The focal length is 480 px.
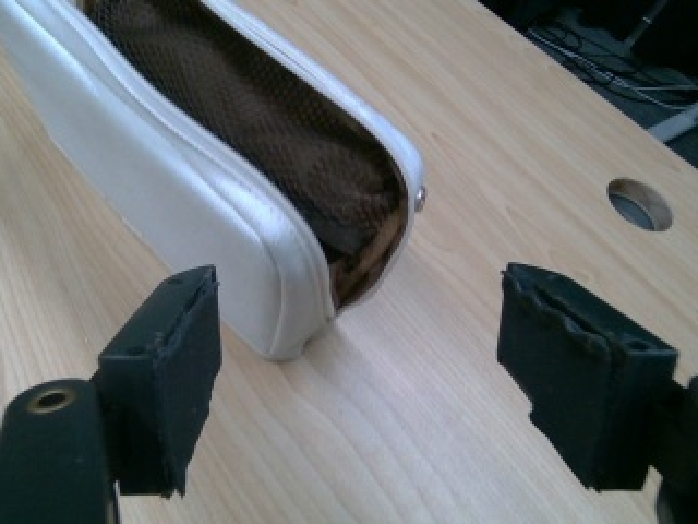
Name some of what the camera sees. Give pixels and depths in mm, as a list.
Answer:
- pouch (186,175): 149 mm

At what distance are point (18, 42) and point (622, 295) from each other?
346 mm

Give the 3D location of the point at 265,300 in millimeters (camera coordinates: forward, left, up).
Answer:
(169, 30, -14)

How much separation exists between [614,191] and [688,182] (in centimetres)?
7.6

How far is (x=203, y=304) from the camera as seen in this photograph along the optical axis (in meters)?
0.085

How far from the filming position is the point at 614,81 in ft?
5.937

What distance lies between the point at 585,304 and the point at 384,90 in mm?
310

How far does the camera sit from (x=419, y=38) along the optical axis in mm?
411

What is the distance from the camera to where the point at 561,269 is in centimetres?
30.2

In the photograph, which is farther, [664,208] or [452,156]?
[664,208]

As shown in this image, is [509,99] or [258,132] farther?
[509,99]

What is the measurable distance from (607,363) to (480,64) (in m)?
0.393

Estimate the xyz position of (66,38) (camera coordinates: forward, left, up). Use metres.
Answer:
(0.165, 0.103, 0.081)

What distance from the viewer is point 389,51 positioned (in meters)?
0.388

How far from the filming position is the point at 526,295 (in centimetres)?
8.9

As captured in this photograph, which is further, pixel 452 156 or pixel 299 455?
pixel 452 156

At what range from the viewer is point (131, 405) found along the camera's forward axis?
0.214 ft

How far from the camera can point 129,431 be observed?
6.6 cm
